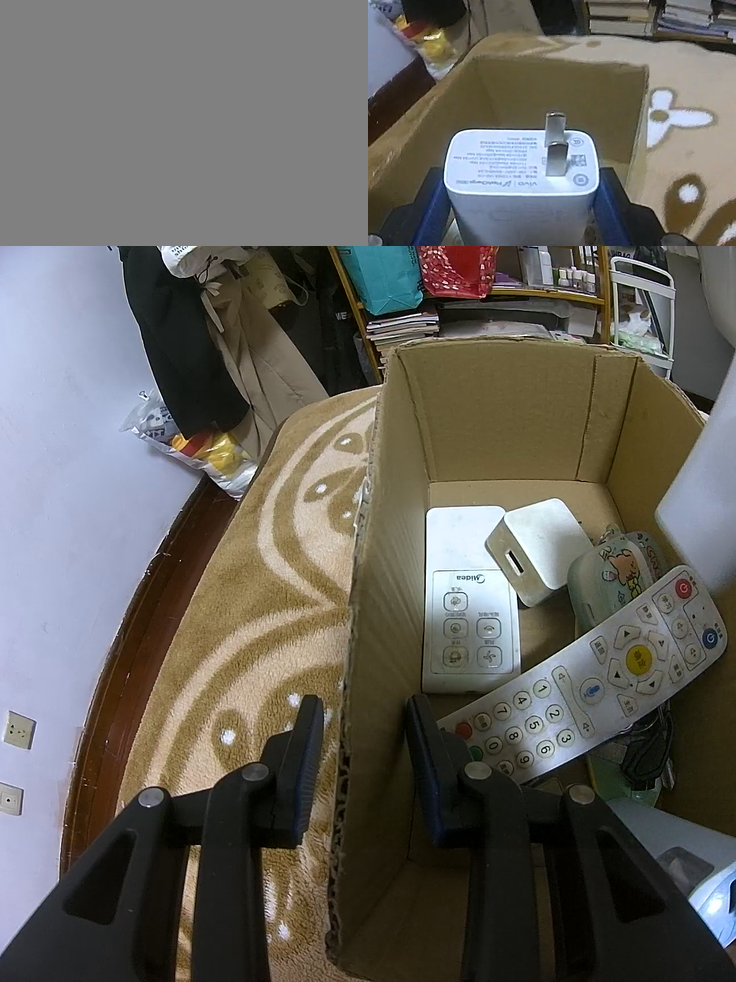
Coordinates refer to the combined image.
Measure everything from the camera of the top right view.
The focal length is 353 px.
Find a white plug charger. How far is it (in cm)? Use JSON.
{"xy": [522, 190], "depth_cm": 10.4}
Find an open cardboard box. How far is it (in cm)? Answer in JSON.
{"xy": [562, 78], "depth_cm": 26.2}
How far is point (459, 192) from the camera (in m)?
0.104
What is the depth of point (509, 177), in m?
0.107
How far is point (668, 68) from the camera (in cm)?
40.0
